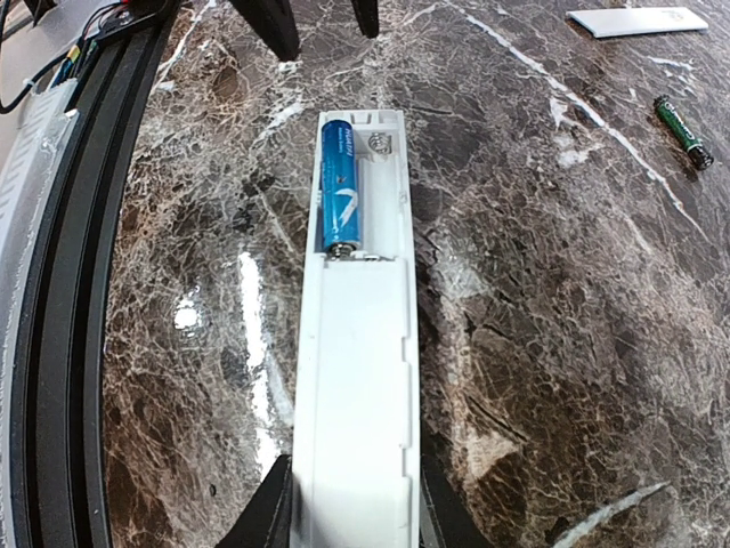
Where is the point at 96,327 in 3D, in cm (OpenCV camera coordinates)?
(-10.1, 2.0, 13.0)

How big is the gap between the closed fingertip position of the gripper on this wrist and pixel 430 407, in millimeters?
28

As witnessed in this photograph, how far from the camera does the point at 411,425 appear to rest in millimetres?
83

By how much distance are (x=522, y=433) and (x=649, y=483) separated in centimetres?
4.8

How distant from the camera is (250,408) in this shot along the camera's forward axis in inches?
4.38

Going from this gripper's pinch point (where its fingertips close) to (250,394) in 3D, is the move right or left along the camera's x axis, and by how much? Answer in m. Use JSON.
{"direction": "left", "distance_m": 0.032}

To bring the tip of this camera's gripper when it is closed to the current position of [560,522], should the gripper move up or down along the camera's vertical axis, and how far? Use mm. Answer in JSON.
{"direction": "down", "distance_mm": 18}

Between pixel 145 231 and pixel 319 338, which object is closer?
pixel 319 338

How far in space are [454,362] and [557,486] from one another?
49 millimetres

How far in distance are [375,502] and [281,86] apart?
178 millimetres

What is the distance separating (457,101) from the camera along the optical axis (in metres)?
0.156

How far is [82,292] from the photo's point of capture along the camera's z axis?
0.138 metres

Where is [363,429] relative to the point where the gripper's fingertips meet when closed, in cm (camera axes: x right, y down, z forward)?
(0.2, -1.7, -1.0)

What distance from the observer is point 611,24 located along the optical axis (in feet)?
0.575

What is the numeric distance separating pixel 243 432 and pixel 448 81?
166 millimetres

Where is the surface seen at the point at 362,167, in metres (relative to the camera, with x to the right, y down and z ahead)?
(0.003, -0.034, 0.121)

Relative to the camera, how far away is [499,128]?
147 mm

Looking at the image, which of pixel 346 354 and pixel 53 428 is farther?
pixel 53 428

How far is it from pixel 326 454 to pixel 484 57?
188 millimetres

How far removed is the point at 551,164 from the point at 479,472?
4.49 inches

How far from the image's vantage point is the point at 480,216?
0.130 meters

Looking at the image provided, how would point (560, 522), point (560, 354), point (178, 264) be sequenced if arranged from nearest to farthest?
1. point (560, 522)
2. point (560, 354)
3. point (178, 264)

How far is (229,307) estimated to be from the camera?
0.415 feet

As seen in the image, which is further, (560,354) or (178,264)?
(178,264)

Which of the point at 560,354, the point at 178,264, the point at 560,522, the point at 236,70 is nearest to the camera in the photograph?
the point at 560,522

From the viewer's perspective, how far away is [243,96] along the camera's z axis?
0.176 metres

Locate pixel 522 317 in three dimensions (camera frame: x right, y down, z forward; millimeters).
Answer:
(52, 13, 113)
